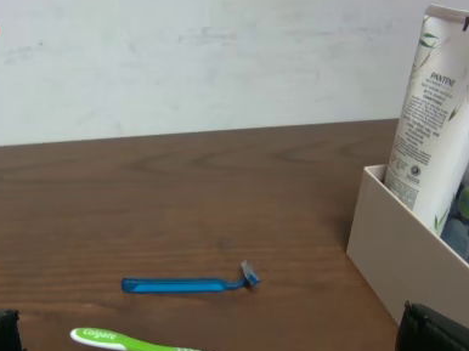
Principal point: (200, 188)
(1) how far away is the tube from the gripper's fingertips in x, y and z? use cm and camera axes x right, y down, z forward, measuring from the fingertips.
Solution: [16.1, -12.3, 14.0]
